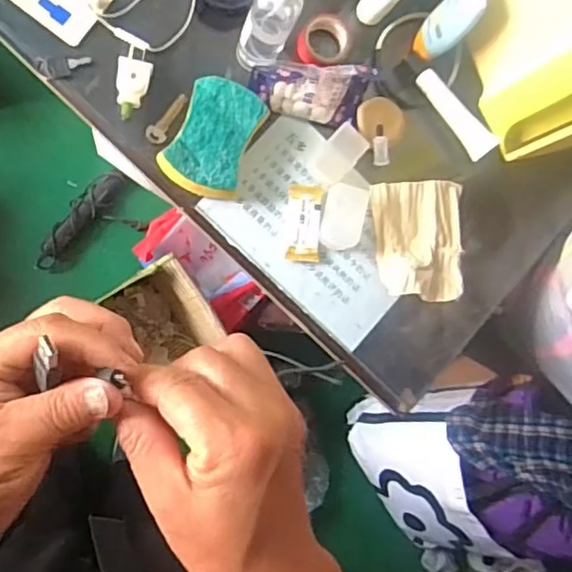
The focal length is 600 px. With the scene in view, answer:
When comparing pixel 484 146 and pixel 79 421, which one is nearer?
pixel 79 421

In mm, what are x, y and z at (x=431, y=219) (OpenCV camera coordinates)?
(144, -67, 635)

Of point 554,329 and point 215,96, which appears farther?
point 554,329

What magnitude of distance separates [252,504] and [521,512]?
1059 millimetres

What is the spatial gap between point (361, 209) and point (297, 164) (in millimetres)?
78

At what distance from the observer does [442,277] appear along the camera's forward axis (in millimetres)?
628

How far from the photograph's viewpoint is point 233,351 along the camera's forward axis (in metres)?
0.325

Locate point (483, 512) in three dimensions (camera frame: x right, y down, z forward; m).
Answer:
(0.356, 0.416, 1.142)

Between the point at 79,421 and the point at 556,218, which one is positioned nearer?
the point at 79,421

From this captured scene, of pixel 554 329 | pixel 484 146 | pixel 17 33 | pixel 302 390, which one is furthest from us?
pixel 302 390

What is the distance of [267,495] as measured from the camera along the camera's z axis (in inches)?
10.74

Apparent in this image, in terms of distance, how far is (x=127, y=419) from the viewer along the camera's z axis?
288mm

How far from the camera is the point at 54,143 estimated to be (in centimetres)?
129.5

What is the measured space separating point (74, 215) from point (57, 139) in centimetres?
17.0

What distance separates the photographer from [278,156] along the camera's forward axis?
0.604 meters

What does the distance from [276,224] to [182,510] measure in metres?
0.363

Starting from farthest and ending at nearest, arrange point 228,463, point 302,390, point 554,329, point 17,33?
point 302,390 > point 554,329 > point 17,33 > point 228,463

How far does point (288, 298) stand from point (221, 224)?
9.9 centimetres

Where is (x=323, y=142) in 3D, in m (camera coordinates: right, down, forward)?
(0.035, -0.142, 0.613)

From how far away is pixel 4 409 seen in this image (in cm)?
27.0

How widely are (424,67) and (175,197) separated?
0.287 m

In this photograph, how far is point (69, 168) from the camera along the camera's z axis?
1306mm

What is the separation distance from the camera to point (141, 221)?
1.376 metres
